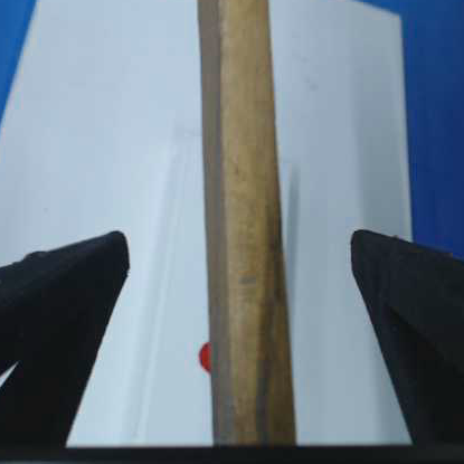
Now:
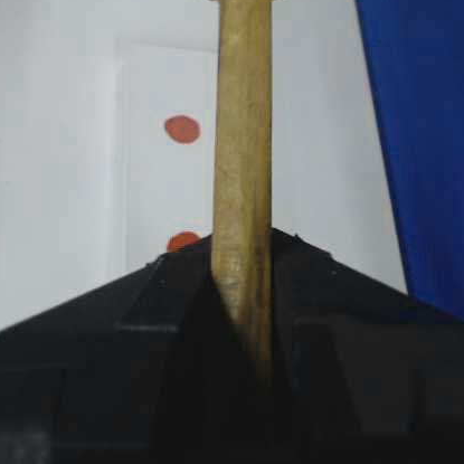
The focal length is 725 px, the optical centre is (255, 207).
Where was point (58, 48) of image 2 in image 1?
[109, 103]
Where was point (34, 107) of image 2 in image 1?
[76, 160]
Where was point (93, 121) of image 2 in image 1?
[133, 184]
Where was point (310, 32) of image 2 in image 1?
[356, 128]
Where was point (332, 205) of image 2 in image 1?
[355, 308]
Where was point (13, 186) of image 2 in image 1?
[44, 239]
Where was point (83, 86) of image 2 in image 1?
[129, 146]
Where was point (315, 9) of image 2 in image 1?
[364, 105]
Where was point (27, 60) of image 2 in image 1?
[76, 110]
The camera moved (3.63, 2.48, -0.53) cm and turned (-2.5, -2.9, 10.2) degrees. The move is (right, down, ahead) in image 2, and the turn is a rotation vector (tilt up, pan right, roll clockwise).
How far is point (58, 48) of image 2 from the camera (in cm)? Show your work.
Match in image 1: (109, 103)
Lens distortion: small
Corrected for the turn = (109, 103) rotated by (2.5, 2.9, -10.2) degrees = (127, 96)
Parallax in x = 127 - 58 = 69 px
Pixels from centre = 127 - 255 = -128 px
Depth = (focal length · move right - pixels from centre · move ahead) / parallax = (725 · 3.63 - (-128) · (-0.53)) / 69 = (2631.75 - 67.84) / 69 = 2563.91 / 69 = 37.2 cm
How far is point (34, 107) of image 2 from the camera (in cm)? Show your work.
Match in image 1: (76, 160)
Lens distortion: small
Corrected for the turn = (76, 160) rotated by (2.5, 2.9, -10.2) degrees = (106, 158)
Parallax in x = 106 - 34 = 72 px
Pixels from centre = 106 - 255 = -149 px
Depth = (focal length · move right - pixels from centre · move ahead) / parallax = (725 · 3.63 - (-149) · (-0.53)) / 72 = (2631.75 - 78.97) / 72 = 2552.78 / 72 = 35.5 cm
